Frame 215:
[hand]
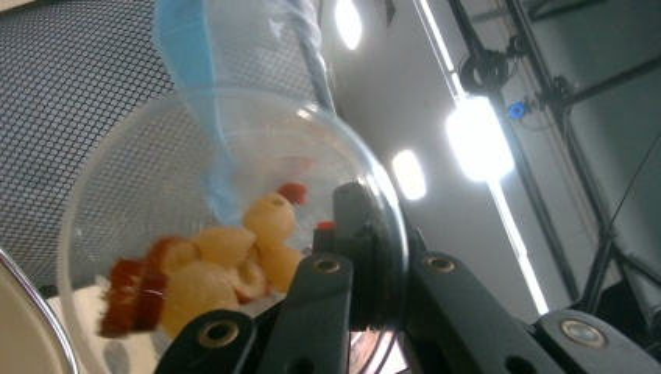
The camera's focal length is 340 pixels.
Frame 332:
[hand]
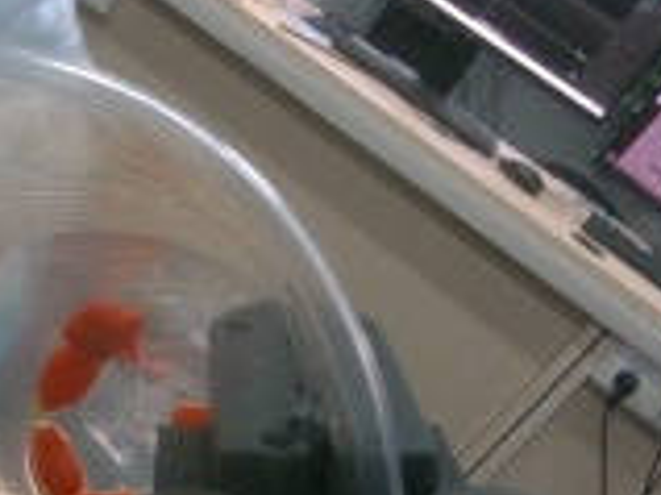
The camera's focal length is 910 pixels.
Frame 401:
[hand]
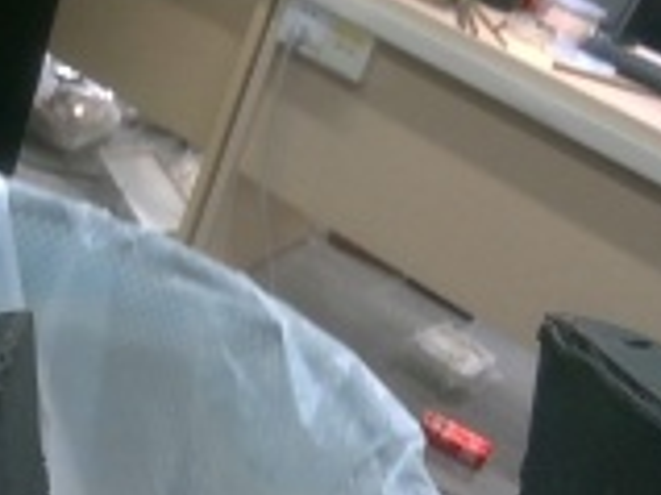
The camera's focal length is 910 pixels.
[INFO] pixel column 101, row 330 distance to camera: 10.7 in
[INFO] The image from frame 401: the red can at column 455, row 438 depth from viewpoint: 66.8 in
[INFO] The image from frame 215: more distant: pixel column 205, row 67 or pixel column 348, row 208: Pixel column 205, row 67
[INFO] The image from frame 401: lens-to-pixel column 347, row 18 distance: 56.5 in
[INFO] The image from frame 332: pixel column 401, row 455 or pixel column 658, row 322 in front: Pixel column 401, row 455
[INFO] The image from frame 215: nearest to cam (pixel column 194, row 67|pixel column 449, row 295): Pixel column 449, row 295
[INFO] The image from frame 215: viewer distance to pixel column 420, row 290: 2.6 in
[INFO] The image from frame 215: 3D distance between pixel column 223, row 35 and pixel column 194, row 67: 0.8 in
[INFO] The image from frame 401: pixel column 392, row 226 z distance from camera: 60.9 in
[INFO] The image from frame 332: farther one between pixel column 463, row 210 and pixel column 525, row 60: Pixel column 525, row 60
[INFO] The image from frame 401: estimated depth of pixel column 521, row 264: 57.9 in
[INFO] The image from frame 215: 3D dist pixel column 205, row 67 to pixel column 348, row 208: 4.3 in
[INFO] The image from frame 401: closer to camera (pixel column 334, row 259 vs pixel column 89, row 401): Pixel column 89, row 401
